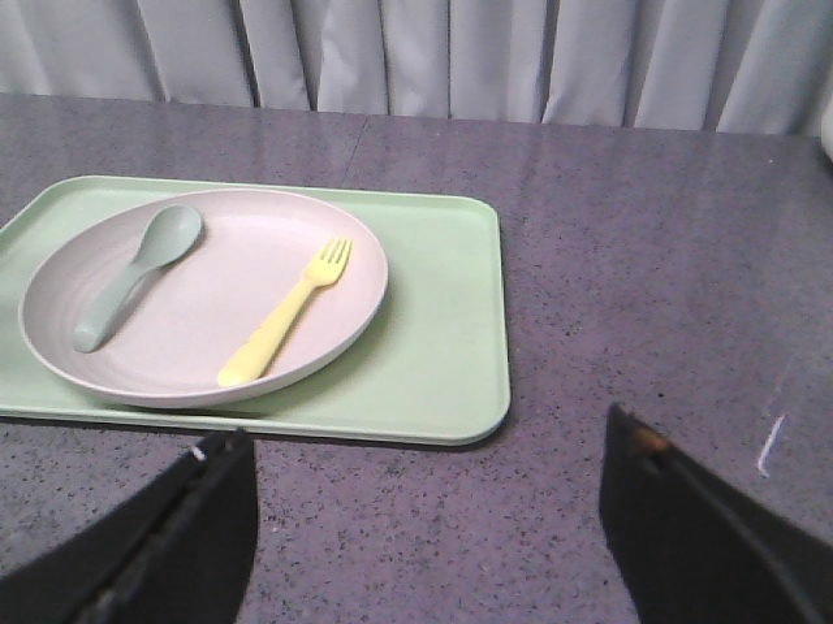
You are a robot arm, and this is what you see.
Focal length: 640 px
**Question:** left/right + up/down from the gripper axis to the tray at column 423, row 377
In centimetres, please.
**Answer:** In gripper coordinates, pointing the fingers straight at the tray at column 423, row 377 calls for a shift of 0.2 cm right and 10.8 cm down.

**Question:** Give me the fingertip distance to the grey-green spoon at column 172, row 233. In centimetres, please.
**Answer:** The grey-green spoon at column 172, row 233 is 40.8 cm away.

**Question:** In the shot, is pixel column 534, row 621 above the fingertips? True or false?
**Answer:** False.

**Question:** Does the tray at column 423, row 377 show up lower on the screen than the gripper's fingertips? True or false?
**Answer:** False.

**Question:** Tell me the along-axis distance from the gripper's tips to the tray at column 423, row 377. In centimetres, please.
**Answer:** 24.3 cm ahead.

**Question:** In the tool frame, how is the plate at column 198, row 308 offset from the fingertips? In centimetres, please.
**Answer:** The hand-frame displacement from the fingertips to the plate at column 198, row 308 is 14.8 cm left, 8.7 cm down and 30.0 cm forward.

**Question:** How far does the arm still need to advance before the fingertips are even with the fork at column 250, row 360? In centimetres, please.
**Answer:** 24.5 cm forward.

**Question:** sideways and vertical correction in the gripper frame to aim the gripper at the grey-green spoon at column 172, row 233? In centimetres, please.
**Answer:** The gripper should go 18.3 cm left and 5.2 cm down.

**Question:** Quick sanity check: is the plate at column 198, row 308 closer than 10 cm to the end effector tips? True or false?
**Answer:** false

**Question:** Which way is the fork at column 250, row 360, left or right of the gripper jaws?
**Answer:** Should be left.

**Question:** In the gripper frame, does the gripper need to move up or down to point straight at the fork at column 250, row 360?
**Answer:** In the gripper frame, pointing straight at the fork at column 250, row 360 requires the gripper to move down.

